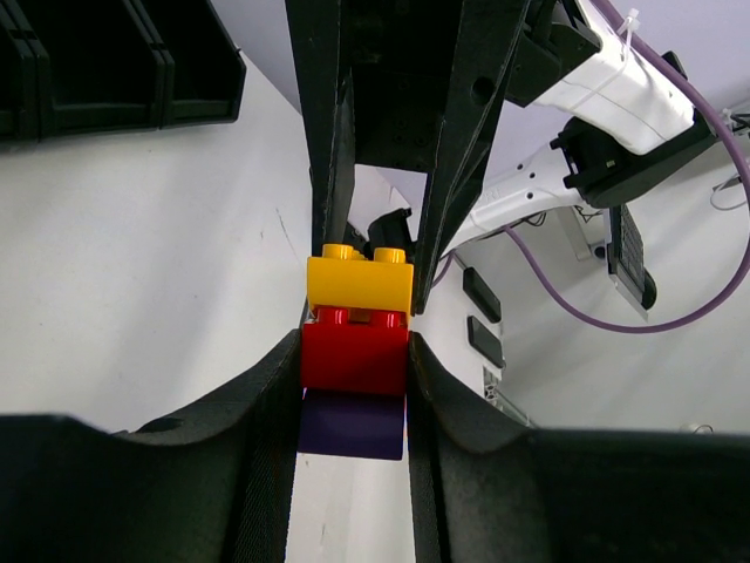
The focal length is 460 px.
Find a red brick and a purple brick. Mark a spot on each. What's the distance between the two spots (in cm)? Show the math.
Red brick: pixel (353, 367), depth: about 13.2 cm
Purple brick: pixel (349, 426), depth: about 13.0 cm
Difference in the image plane: about 1.6 cm
Depth difference = 13.2 - 13.0 = 0.2 cm
Distance = sqrt(difference in the image plane^2 + depth difference^2) = sqrt(1.6^2 + 0.2^2) = 1.6 cm
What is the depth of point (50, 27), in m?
0.432
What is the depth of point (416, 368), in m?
0.110
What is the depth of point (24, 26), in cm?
33.2
